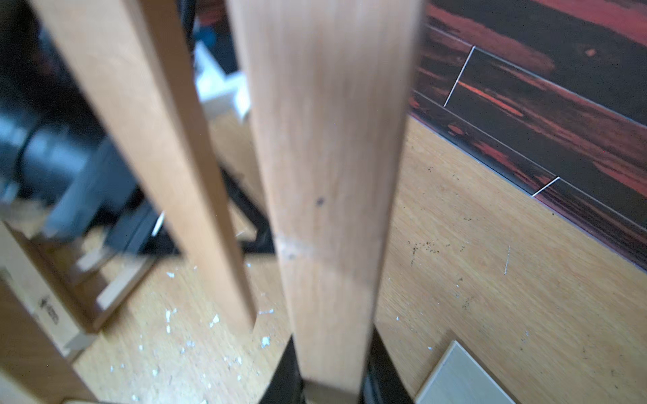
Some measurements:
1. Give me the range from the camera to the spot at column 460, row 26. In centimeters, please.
38.0 cm.
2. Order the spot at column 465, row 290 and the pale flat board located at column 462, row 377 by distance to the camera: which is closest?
The pale flat board located at column 462, row 377.
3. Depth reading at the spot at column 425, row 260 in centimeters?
33.9 cm.
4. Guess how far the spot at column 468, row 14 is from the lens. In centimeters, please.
36.4 cm.
